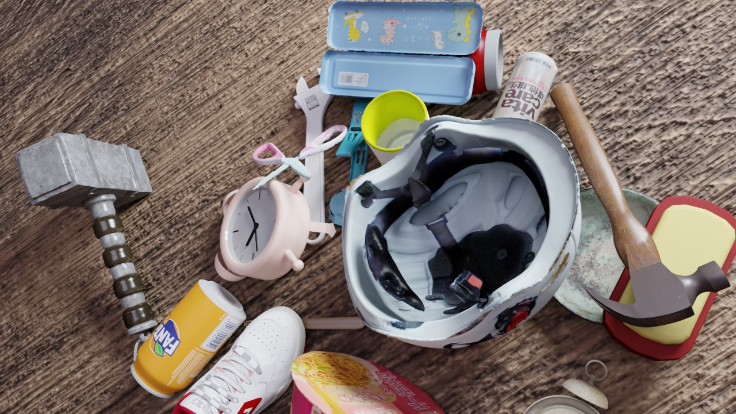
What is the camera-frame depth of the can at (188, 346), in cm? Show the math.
Edges: (230, 292), (144, 388)
Physical size parallel to the image plane: about 16.7 cm
Size in the image = sqrt((230 - 144)^2 + (388 - 292)^2) = 129 px
Focal length: about 530 px
Depth = focal length * physical size / size in the image = 530 * 16.7 / 129 = 68.6 cm
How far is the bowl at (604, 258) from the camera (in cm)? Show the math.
Edges: (625, 187), (567, 309)
Physical size parallel to the image plane: about 15.1 cm
Size in the image = sqrt((625 - 567)^2 + (309 - 187)^2) = 135 px
Depth = focal length * physical size / size in the image = 530 * 15.1 / 135 = 59.3 cm
